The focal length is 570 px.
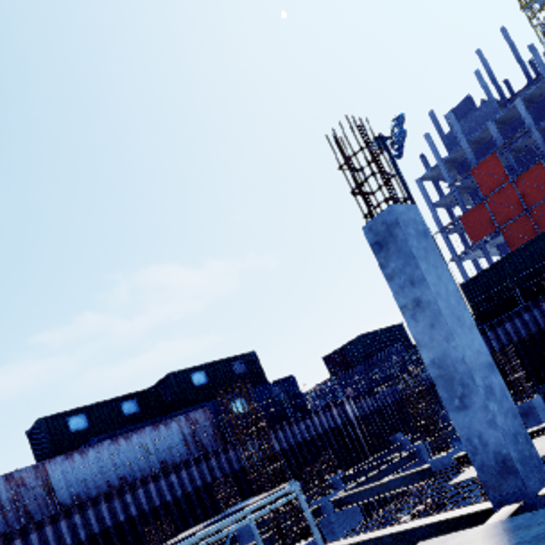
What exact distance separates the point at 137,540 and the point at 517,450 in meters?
20.1

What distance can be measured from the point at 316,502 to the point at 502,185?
6171 cm

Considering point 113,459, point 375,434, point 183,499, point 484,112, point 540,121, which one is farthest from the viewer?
point 484,112

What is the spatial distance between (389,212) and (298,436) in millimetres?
23555

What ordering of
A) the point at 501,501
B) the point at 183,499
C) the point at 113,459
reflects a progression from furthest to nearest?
the point at 113,459, the point at 183,499, the point at 501,501

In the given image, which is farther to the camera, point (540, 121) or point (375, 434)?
point (540, 121)

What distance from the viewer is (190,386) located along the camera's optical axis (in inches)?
1306

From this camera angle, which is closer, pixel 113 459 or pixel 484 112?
pixel 113 459

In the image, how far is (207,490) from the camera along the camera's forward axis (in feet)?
83.4

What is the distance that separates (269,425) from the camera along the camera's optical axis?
3162 centimetres

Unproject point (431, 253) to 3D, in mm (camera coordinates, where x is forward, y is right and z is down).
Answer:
(7579, 2182, -242)

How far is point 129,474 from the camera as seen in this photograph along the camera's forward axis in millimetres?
26475

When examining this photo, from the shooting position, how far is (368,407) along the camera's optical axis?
38.4m

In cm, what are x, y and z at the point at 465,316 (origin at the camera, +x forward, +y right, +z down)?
(734, 260, 60)

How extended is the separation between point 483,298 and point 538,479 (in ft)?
71.8

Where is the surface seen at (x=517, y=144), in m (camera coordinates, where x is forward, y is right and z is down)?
(63.36, 28.25, -14.63)

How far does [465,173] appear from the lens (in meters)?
66.6

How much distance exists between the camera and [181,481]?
2499 centimetres

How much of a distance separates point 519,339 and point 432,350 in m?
19.3

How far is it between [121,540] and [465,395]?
19823 mm

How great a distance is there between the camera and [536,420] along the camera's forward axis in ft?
53.3

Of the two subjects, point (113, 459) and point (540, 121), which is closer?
point (113, 459)

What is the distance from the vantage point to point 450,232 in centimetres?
7172
